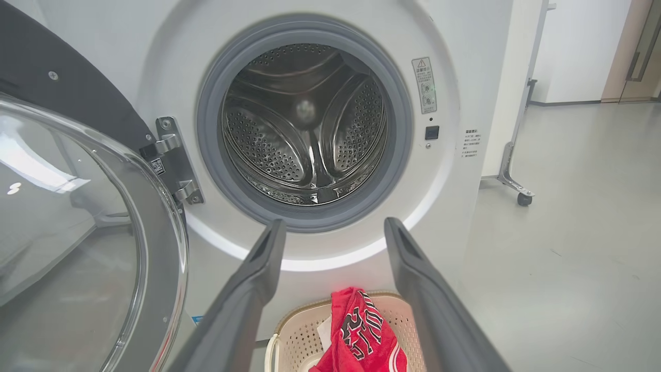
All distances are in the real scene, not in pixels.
Distance (the point at x=510, y=149, the point at x=605, y=68) - 247 centimeters
distance camera to the point at x=194, y=88 - 33 centimeters
the point at x=436, y=205 camera distance - 43 centimeters
